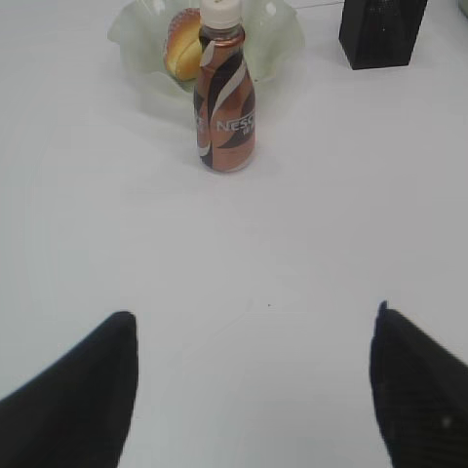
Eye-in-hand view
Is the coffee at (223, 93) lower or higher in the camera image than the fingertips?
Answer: higher
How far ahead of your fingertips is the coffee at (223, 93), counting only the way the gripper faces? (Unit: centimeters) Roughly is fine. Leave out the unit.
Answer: 32
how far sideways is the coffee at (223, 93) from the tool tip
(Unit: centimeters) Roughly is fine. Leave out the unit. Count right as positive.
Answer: -2
